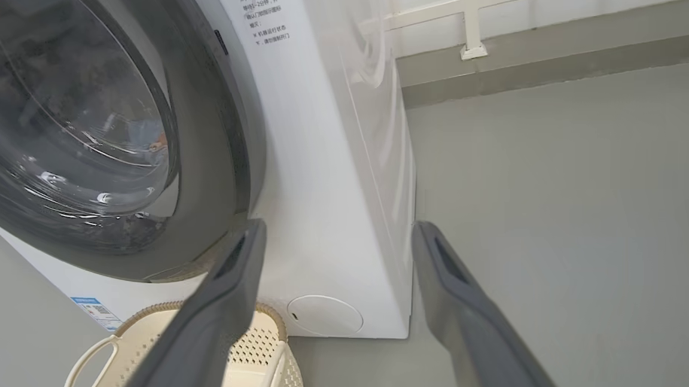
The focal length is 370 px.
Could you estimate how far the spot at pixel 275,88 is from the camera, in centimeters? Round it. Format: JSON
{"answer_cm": 29}
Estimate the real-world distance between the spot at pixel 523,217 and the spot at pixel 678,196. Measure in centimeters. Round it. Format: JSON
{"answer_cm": 23}
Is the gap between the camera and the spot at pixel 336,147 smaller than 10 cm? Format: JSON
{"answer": false}
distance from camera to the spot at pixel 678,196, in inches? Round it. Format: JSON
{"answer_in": 23}
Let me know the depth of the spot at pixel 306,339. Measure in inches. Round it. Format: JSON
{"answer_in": 22}
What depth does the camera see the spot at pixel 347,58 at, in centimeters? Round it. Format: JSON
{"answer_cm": 34}
